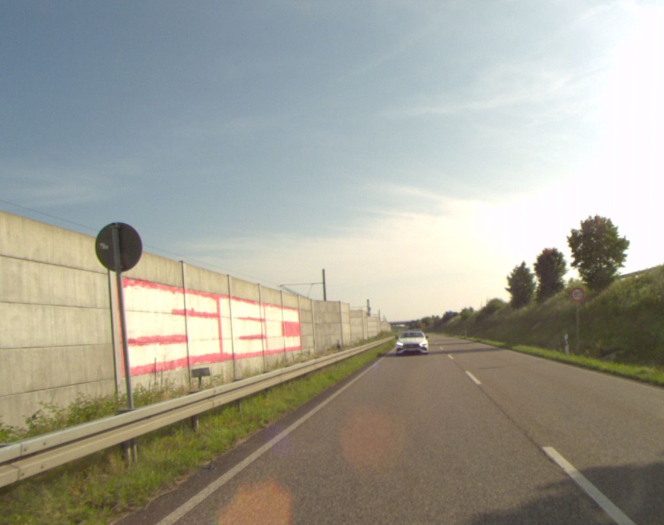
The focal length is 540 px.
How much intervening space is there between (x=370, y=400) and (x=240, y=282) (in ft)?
56.0

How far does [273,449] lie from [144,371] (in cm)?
1166

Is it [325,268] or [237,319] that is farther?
[325,268]

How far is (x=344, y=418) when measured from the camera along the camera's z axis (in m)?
10.1

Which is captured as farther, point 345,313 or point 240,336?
point 345,313

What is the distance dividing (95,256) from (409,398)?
7.76m

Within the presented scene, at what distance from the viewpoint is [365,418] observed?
9.98 meters

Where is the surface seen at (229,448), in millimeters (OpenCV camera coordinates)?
(-1443, 2598, 7641)

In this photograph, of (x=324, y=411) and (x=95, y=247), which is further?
(x=324, y=411)

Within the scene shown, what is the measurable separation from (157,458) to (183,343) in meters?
14.4

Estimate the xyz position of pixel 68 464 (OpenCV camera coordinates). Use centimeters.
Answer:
(-242, 187, 527)

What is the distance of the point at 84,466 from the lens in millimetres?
5420

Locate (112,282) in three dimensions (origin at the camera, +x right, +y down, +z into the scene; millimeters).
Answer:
(-2562, 262, 6929)

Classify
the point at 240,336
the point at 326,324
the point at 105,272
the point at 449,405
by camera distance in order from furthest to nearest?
the point at 326,324 → the point at 240,336 → the point at 449,405 → the point at 105,272

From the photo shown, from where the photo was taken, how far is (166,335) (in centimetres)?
1991

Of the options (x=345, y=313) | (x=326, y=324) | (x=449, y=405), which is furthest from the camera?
(x=345, y=313)

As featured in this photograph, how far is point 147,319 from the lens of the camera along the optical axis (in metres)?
18.8

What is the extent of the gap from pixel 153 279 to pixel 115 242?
12945 mm

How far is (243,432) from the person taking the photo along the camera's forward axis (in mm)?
8919

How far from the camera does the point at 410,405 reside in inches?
442

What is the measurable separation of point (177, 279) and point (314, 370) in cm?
782

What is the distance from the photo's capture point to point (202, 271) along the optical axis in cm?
2363

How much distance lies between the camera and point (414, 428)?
8.61 m
